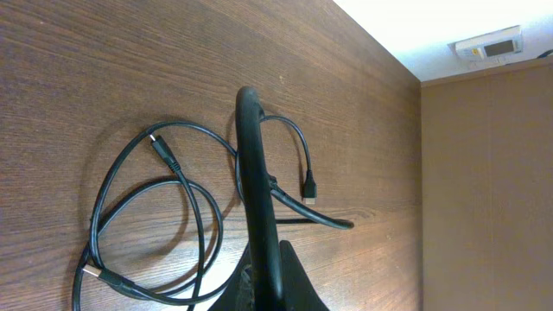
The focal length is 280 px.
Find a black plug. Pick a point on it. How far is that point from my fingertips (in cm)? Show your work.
Where the fingertips would meet: pixel (274, 255), depth ≈ 9.5 cm
Black plug: pixel (160, 146), depth ≈ 27.0 cm
Ahead = object depth - fingertip depth = 27.0 - 9.5 = 17.5 cm
Right of the fingertips ≈ -11.2 cm
Down from the fingertips ≈ -4.3 cm
Total distance = √(ahead² + right² + down²) = √(17.5² + (-11.2)² + (-4.3)²) = 21.2 cm
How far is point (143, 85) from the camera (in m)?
0.270
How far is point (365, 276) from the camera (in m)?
0.599
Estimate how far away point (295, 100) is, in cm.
44.0
